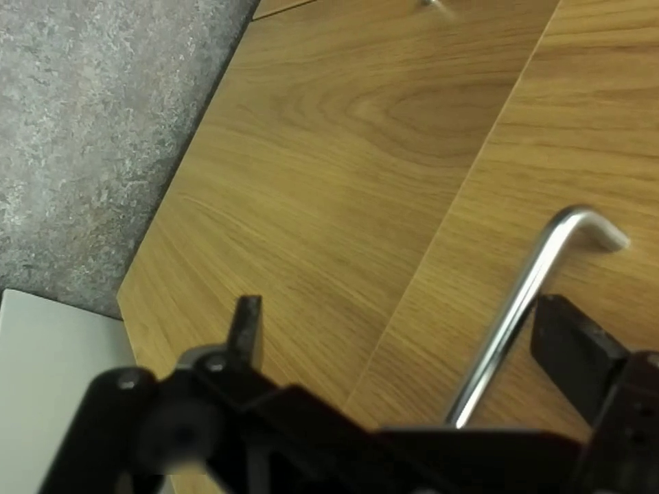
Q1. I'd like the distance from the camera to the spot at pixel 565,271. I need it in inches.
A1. About 7 inches.

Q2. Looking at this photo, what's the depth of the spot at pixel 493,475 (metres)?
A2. 0.09 metres or so.

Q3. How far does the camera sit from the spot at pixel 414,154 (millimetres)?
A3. About 319 millimetres from the camera.

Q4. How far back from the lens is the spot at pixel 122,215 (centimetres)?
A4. Around 84 centimetres.

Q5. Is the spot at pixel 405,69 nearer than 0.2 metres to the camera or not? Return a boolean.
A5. false

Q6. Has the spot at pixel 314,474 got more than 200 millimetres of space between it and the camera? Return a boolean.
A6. false

